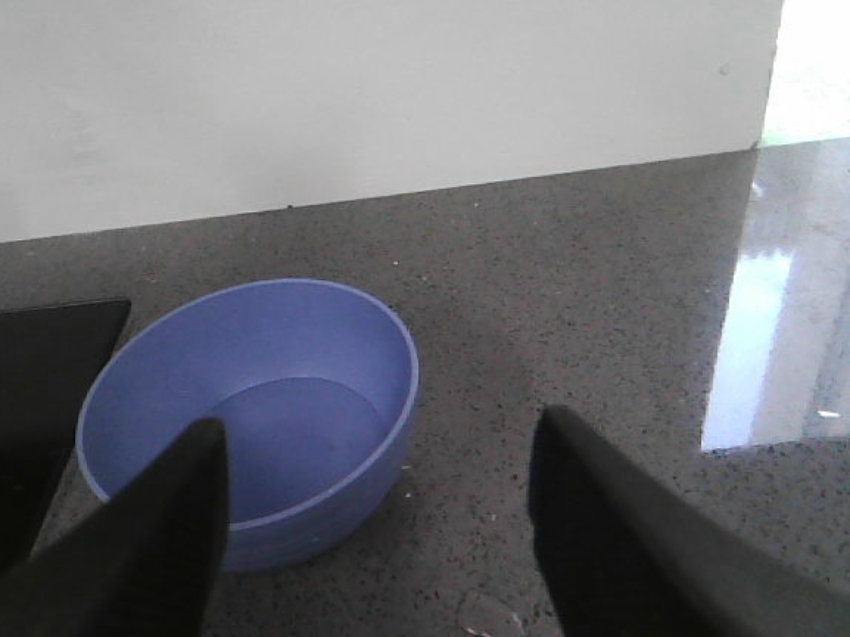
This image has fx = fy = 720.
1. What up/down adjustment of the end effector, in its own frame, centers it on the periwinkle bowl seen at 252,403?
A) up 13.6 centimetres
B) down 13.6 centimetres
B)
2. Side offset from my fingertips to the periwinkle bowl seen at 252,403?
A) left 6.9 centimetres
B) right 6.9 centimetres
A)
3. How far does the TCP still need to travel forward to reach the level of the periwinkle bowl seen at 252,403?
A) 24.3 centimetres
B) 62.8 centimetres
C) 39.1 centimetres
A)
